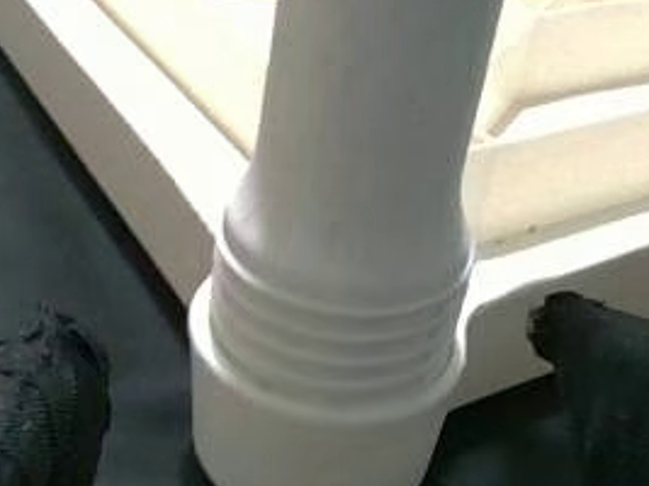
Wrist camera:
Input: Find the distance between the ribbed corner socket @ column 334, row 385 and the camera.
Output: 18.1 centimeters.
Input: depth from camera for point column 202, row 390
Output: 20.1 centimeters.
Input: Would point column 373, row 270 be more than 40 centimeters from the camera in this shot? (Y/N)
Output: N.
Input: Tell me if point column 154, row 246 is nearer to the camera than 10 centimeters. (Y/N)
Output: N.
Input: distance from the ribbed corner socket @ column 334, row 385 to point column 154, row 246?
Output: 10.5 centimeters.
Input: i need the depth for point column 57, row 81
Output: 32.2 centimeters.
